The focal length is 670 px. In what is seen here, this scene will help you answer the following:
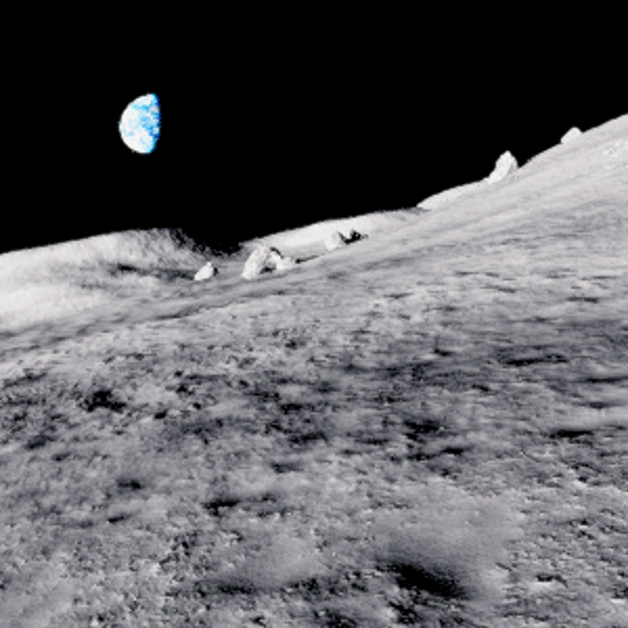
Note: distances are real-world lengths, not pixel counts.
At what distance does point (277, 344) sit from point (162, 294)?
6213 cm

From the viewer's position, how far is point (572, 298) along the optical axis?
658 inches

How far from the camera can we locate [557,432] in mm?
7986

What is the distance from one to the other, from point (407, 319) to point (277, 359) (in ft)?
13.0

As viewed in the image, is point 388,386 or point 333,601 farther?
point 388,386

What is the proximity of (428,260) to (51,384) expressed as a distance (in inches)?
722

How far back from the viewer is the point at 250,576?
21.3ft

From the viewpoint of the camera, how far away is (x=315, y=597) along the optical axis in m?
5.83

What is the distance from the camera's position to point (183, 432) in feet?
41.9

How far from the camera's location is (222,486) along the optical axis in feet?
30.1

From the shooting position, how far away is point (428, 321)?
18.7 m

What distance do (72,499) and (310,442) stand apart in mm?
3294

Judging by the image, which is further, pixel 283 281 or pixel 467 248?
pixel 283 281

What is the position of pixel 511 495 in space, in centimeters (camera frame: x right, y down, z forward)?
(193, 169, 666)

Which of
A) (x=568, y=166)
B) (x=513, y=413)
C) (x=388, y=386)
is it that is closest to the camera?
(x=513, y=413)

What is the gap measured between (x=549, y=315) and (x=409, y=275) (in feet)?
49.6

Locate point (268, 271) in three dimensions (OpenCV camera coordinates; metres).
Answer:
(-4.70, -5.21, 76.82)

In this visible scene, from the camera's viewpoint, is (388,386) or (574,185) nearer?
(388,386)

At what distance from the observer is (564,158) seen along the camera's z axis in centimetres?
6224

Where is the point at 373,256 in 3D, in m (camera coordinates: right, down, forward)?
(4.80, -4.64, 52.11)

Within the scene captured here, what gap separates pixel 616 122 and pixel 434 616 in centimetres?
7201

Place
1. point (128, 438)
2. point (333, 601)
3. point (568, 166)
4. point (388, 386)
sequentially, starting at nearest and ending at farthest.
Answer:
1. point (333, 601)
2. point (388, 386)
3. point (128, 438)
4. point (568, 166)

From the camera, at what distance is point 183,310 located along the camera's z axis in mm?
46022
